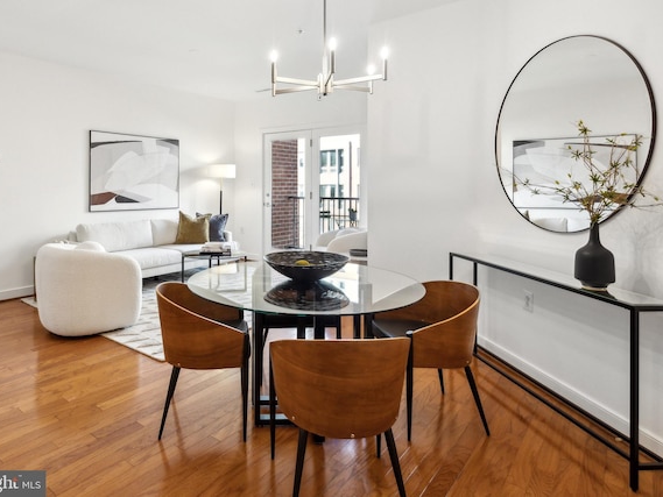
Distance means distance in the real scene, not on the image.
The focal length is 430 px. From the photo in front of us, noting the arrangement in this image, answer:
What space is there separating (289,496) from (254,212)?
5627 millimetres

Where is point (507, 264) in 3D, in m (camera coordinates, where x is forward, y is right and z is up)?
(2.66, 1.08, -0.10)

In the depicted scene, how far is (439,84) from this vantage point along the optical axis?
3.32m

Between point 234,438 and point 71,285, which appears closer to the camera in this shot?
point 234,438

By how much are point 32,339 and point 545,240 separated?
385 centimetres

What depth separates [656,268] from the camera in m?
1.93

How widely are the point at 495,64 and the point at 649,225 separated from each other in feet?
5.03

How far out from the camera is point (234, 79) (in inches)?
220

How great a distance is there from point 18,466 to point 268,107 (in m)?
5.77

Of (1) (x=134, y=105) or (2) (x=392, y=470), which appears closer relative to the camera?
(2) (x=392, y=470)

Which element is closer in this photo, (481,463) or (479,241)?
(481,463)

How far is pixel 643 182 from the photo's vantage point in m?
1.98

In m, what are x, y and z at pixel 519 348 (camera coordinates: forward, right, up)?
(2.89, 1.26, -0.67)

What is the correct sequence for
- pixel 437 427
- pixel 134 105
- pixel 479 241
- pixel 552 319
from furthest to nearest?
pixel 134 105, pixel 479 241, pixel 552 319, pixel 437 427

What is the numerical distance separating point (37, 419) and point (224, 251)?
9.61 feet

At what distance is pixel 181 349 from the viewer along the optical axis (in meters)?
2.04

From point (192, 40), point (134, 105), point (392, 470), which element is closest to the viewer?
point (392, 470)

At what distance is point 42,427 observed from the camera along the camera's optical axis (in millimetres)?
2176

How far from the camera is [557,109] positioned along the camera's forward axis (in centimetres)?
247

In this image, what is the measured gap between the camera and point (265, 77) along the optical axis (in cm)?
546

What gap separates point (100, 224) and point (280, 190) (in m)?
2.55

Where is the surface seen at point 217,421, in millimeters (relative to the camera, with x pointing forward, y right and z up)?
(2243, -587, -893)

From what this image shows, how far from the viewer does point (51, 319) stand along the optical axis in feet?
11.3
